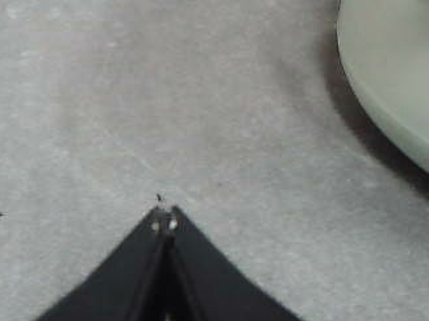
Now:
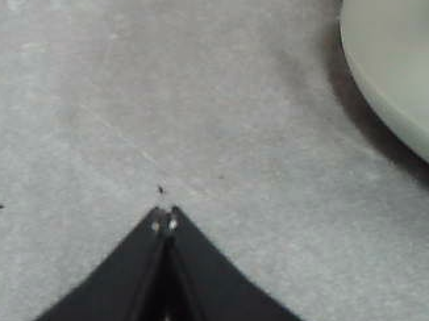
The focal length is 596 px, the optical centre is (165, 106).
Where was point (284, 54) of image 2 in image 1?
[282, 62]
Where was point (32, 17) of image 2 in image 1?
[31, 25]
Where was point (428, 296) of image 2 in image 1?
[425, 304]
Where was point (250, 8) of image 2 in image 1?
[248, 16]
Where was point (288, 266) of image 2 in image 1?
[286, 274]
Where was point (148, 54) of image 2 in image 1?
[146, 62]
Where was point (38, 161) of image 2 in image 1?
[37, 169]
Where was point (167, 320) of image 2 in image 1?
on the gripper
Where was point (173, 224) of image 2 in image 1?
on the gripper
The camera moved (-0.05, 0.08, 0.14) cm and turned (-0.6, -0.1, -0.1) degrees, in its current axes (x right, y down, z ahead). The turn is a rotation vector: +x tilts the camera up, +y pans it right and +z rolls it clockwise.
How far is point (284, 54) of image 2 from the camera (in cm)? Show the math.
Match in image 1: (282, 62)
Lens distortion: small
Corrected for the turn = (282, 62) rotated by (0.6, 0.1, 0.1) degrees = (283, 56)
Parallax in y = 56 - 54 = 2 px, too small to triangulate
Depth ≈ 34.6 cm
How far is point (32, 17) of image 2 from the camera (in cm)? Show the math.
Match in image 1: (31, 25)
Lens distortion: small
Corrected for the turn = (31, 25) rotated by (0.6, 0.1, 0.1) degrees = (32, 18)
Parallax in y = 18 - 17 = 1 px, too small to triangulate
Depth ≈ 39.9 cm
